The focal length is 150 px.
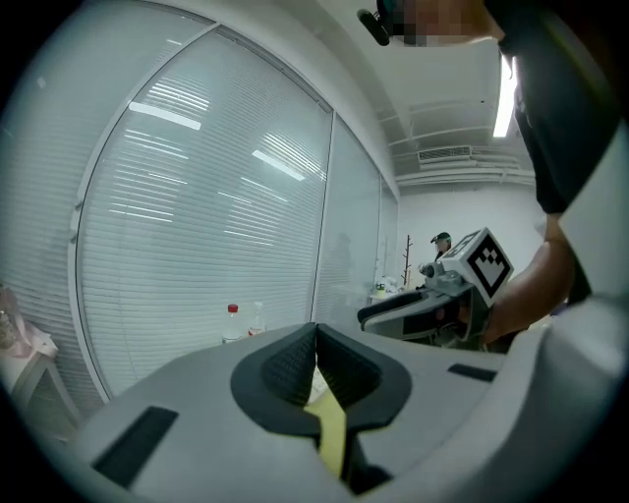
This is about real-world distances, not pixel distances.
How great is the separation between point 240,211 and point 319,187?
0.559 m

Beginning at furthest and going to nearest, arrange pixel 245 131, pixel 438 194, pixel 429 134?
pixel 438 194 > pixel 429 134 > pixel 245 131

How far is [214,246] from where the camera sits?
0.524 meters

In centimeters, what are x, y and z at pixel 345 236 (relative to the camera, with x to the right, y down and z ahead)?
(24.8, -11.8, 118.5)

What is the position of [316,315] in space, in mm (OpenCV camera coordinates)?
(14, 449, 972)

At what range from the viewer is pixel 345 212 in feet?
3.836

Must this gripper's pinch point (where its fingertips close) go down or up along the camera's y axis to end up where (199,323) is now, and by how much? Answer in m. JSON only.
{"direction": "down", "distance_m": 0.242}

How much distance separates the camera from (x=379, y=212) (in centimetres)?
177.7

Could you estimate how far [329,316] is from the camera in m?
1.082

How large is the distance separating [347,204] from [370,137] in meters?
1.234

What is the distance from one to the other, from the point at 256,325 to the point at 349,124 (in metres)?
1.746

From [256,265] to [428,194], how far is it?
3.269 metres

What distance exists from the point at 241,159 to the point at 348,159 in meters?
0.987

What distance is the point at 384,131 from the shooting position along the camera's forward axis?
81.40 inches

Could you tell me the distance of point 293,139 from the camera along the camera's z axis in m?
0.758

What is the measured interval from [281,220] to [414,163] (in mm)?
3091

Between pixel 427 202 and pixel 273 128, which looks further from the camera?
pixel 427 202

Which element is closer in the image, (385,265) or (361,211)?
(361,211)

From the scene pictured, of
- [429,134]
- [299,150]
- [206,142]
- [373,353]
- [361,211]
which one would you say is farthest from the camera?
[429,134]

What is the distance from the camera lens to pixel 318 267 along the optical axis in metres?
0.937

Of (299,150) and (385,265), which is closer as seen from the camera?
(299,150)

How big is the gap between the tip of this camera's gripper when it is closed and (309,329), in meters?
0.018

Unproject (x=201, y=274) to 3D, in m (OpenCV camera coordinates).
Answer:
(-0.437, 0.092, 0.491)

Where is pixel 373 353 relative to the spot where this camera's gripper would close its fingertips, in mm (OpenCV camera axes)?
(21, -2, -48)

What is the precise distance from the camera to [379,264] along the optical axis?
1848 millimetres

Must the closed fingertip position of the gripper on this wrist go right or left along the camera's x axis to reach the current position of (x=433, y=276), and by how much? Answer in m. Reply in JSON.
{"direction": "right", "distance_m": 0.155}

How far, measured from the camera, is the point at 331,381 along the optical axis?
77mm
